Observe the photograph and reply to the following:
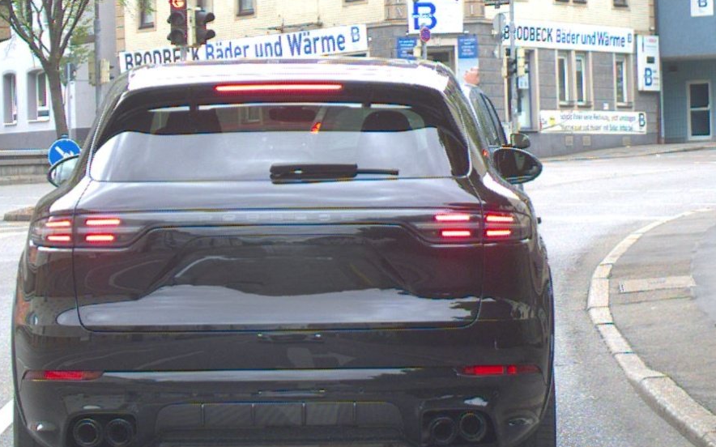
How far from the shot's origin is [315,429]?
30.1 feet

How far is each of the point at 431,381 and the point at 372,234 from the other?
521 millimetres

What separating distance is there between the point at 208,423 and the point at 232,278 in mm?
488

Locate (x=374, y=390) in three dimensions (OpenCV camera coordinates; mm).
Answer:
(54, 547, 9180)

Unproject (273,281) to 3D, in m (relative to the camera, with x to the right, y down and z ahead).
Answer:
(-0.28, 0.19, 9.22)

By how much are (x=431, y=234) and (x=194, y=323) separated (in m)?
0.84

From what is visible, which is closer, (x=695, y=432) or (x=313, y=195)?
(x=313, y=195)

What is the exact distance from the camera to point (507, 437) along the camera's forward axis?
31.0ft

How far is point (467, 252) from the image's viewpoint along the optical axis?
9258mm

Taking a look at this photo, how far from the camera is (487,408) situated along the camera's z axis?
9294 millimetres

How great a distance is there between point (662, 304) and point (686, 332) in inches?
73.9

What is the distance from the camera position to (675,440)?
12.3 metres

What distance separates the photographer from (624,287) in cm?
2064

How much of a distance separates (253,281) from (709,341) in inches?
315

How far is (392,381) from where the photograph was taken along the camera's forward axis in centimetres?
919

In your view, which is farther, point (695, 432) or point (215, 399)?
point (695, 432)

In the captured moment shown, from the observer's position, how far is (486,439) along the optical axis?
9.44 metres

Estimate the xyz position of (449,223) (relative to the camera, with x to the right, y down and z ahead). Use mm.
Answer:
(306, 1, 9285)

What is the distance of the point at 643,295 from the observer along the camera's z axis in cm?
1987

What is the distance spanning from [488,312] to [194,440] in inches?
42.2
